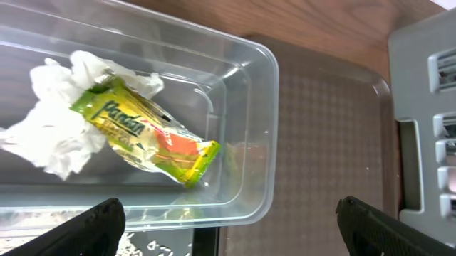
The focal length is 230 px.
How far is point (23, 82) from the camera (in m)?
0.19
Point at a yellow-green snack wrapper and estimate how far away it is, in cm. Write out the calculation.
Position in the image: (146, 131)
Edge pixels: (84, 93), (203, 173)
Apparent size = √((203 − 84)² + (173 − 93)²) = 143 px
True size ≈ 12.6 cm
Distance = focal length × true size ÷ apparent size = 230 × 12.6 ÷ 143 = 20.3 cm
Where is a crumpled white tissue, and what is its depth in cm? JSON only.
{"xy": [57, 128], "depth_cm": 18.1}
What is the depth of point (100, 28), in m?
0.16
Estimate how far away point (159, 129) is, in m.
0.21
